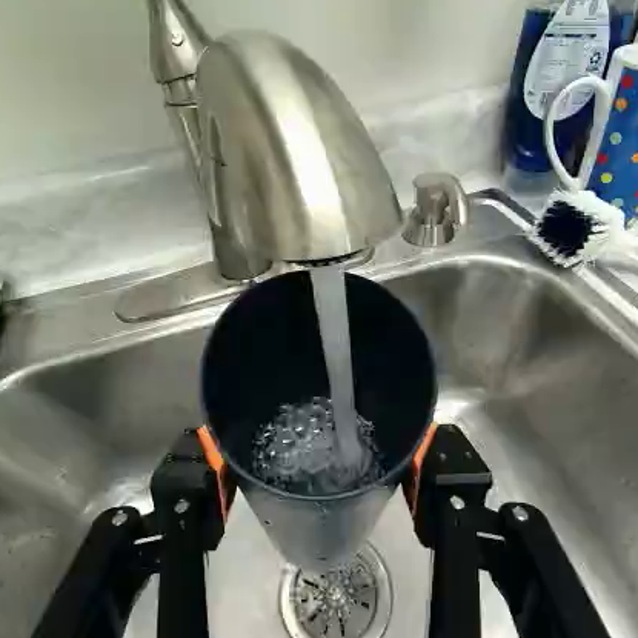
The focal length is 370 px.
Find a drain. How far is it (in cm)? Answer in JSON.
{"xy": [337, 609], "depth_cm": 36.5}
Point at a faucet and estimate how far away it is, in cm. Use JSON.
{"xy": [295, 189], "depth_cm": 10.6}
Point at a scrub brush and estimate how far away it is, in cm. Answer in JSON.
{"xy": [580, 228], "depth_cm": 31.2}
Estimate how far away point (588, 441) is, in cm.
34.4
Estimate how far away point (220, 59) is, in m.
0.13
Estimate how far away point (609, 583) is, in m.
0.33
